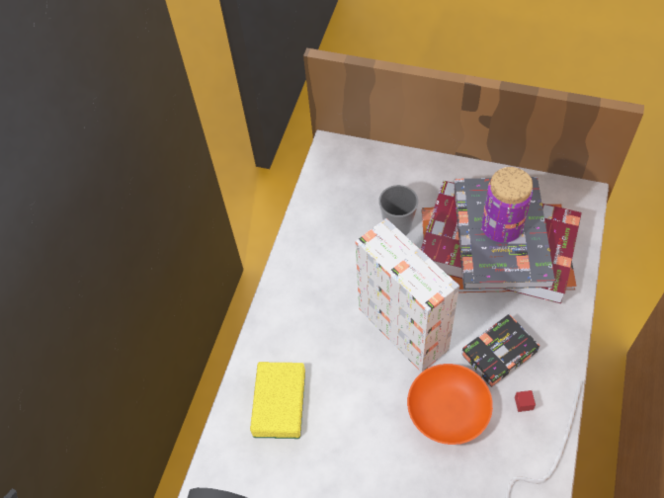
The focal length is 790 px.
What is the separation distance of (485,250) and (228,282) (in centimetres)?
92.4

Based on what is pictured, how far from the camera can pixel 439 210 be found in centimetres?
136.0

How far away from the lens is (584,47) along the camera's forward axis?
2537mm

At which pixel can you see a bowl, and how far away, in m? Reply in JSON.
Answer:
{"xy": [450, 403], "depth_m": 1.217}

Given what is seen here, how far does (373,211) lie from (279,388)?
0.382 meters

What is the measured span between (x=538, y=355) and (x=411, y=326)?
0.239 m

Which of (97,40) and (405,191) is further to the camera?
(405,191)

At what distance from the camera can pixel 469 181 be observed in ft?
4.480

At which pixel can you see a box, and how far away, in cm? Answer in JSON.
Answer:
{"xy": [500, 350], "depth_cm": 123.5}

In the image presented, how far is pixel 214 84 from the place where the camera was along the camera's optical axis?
8.312ft

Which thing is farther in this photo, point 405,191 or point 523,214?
point 405,191

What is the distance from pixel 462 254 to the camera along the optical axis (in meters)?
1.287

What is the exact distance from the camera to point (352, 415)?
48.03 inches

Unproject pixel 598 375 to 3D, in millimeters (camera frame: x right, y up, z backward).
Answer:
(659, -314, -1933)

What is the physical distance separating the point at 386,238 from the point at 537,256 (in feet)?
0.954

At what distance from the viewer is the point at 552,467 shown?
1153mm

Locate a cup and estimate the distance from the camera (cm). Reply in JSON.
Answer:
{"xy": [398, 205], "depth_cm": 138.8}

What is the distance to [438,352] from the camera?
123.6 cm

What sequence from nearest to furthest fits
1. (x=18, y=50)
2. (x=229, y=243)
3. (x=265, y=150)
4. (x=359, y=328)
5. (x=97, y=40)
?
1. (x=18, y=50)
2. (x=97, y=40)
3. (x=359, y=328)
4. (x=229, y=243)
5. (x=265, y=150)

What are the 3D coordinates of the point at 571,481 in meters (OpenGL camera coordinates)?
(0.351, -0.341, -1.146)
